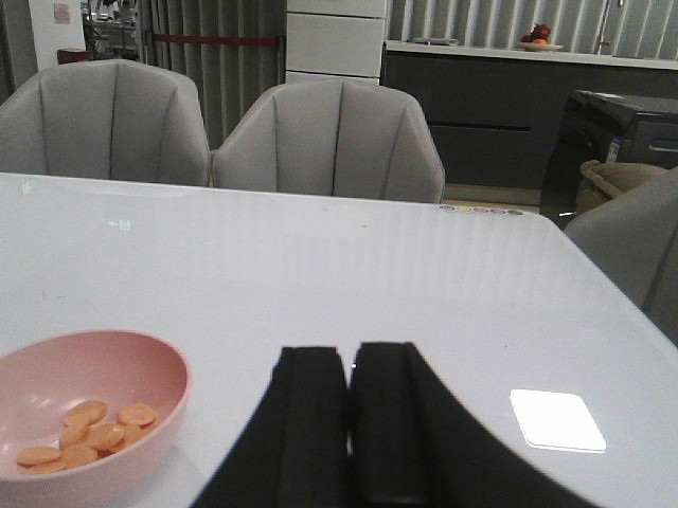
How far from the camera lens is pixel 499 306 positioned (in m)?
0.57

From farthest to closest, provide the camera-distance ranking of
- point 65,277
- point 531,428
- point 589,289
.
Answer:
point 589,289, point 65,277, point 531,428

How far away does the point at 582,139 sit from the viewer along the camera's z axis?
1.86m

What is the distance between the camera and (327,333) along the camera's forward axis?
19.43 inches

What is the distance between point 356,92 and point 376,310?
0.73 meters

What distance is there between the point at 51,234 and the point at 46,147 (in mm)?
562

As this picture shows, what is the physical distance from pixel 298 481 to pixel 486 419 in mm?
352

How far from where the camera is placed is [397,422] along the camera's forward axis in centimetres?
9.7

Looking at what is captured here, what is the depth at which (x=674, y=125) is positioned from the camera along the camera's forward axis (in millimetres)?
1570

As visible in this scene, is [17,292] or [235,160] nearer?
[17,292]

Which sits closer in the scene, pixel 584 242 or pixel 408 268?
pixel 408 268

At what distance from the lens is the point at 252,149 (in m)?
1.10

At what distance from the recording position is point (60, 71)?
1.14 metres

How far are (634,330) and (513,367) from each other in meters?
0.17

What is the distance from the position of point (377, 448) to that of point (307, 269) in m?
0.53

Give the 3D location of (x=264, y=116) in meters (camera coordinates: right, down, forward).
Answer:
(-0.153, -0.267, 1.118)

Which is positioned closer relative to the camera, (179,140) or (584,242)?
(584,242)

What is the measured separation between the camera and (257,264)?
2.054 feet

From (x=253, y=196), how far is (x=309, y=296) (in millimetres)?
353

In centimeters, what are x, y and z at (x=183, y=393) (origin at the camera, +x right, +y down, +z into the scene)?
(-9.6, 9.6, 33.2)

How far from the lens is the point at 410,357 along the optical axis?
0.12 meters

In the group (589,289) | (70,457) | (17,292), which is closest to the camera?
(70,457)

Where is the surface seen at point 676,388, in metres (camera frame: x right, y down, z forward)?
(0.292, 0.126, 0.450)
